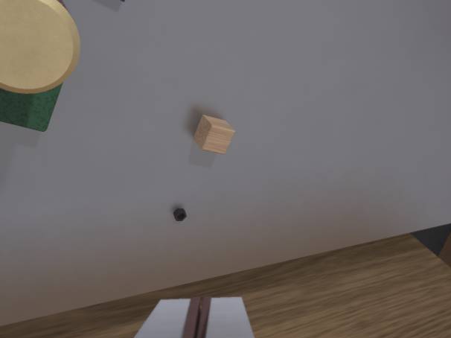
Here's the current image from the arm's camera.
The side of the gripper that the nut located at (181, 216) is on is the left.
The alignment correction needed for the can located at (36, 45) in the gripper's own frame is 0.089 m left and 0.078 m up.
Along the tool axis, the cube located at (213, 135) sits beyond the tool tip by 0.312 m.
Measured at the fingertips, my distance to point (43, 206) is 0.344 m.
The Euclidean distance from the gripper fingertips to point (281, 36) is 0.360 m.
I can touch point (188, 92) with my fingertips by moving 0.035 m left, 0.057 m up and 0.316 m forward.
